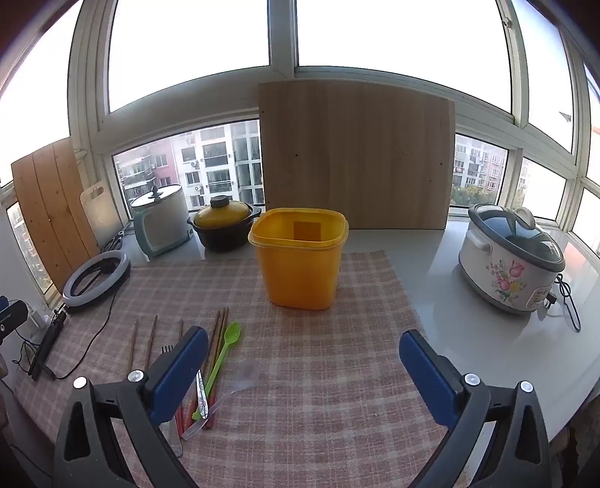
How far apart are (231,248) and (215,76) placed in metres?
0.484

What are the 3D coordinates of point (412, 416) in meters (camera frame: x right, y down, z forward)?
(0.142, 0.200, 0.222)

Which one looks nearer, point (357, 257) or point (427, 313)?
point (427, 313)

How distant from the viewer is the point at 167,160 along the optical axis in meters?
0.629

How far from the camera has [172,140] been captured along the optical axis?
591 millimetres

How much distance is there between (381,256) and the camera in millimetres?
511

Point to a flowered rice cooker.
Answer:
(510, 259)

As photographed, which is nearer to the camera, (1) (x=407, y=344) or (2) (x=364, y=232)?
(1) (x=407, y=344)

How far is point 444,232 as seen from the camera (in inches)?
24.27

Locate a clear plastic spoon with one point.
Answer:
(242,377)

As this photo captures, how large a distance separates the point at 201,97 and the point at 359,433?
78.1 cm

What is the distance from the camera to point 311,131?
50.8 centimetres

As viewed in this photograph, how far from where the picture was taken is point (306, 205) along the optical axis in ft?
1.975

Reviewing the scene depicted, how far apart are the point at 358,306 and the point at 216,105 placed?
1.984 ft

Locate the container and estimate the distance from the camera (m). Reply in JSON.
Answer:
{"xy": [300, 263], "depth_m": 0.325}

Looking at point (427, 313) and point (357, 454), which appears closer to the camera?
point (357, 454)

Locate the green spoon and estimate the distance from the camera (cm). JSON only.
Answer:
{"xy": [225, 345], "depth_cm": 32.1}

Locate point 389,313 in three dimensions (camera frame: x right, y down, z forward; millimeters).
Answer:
(151, 91, 375)

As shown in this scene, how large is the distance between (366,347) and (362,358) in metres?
0.022

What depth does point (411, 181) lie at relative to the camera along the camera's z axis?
1.848ft

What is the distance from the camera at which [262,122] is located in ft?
1.626
